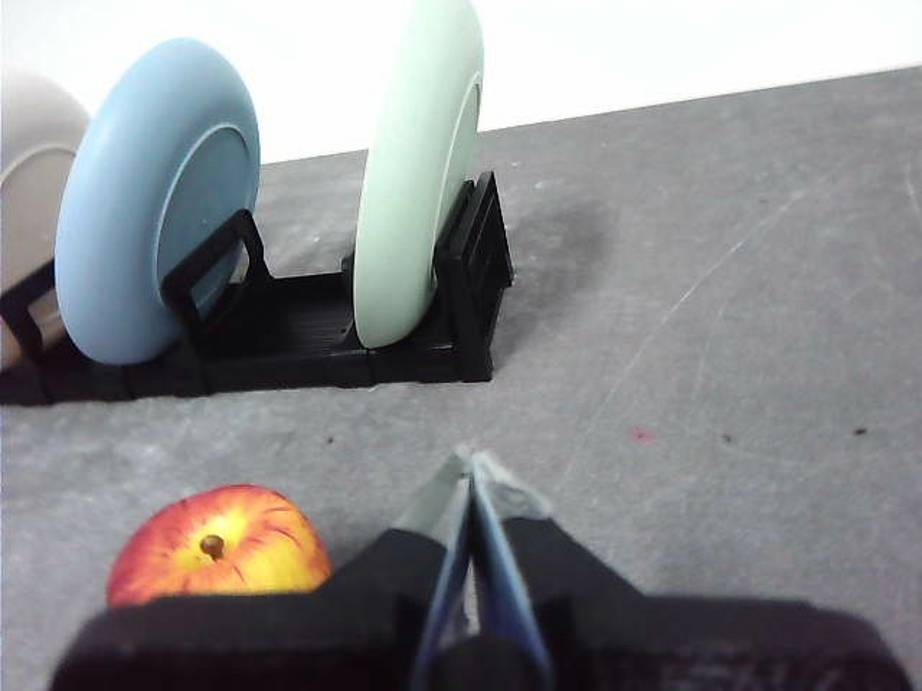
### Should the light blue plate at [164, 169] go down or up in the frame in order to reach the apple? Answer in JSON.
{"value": "down"}

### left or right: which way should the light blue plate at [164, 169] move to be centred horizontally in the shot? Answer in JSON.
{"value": "right"}

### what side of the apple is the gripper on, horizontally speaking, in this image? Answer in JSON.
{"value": "right"}

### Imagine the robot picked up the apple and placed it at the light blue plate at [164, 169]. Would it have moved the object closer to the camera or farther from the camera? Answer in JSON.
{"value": "farther"}

